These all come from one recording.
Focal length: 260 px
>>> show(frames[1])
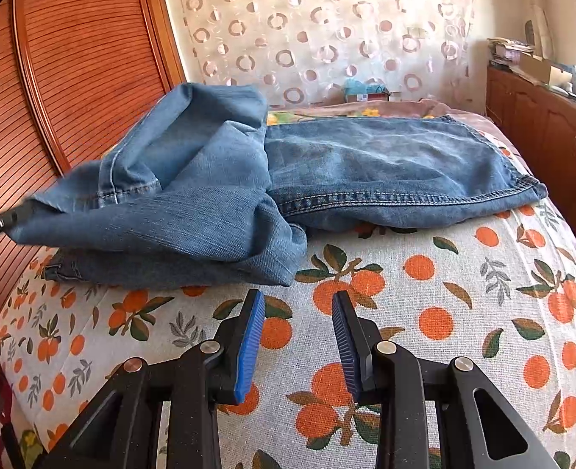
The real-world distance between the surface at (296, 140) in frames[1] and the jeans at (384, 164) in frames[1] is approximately 106 millimeters.
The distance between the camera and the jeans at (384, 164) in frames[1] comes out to 205 millimeters.
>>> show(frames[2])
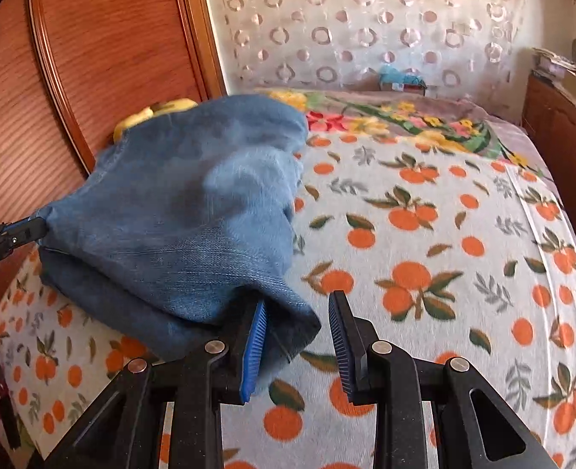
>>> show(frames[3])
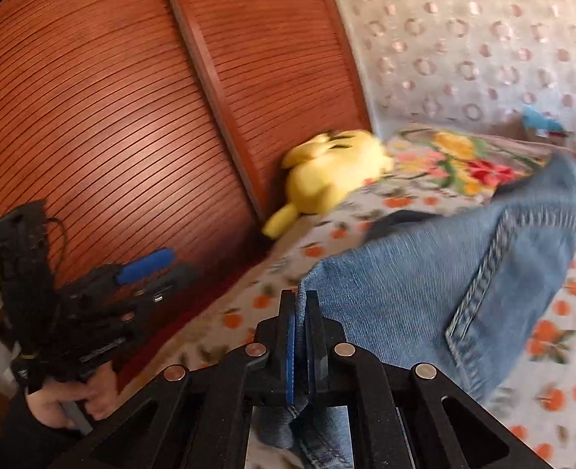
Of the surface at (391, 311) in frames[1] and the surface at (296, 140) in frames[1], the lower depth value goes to the surface at (391, 311) in frames[1].
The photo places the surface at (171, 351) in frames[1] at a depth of 134 millimeters.
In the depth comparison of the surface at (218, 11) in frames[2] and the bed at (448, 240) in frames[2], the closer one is the bed at (448, 240) in frames[2].
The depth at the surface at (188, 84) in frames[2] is 974 millimeters.
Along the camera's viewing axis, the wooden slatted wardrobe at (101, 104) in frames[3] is 421 millimeters out.
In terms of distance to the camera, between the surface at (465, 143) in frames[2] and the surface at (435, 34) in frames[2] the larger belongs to the surface at (435, 34) in frames[2].
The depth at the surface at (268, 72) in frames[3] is 692 millimeters.
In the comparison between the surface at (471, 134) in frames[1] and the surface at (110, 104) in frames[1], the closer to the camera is the surface at (471, 134) in frames[1].
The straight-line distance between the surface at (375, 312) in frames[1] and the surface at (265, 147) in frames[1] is 205 millimeters.
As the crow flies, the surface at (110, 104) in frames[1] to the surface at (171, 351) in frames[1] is 1038 millimeters.
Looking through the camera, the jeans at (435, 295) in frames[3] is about 140 millimeters away.
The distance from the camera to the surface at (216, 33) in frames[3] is 543 millimeters.
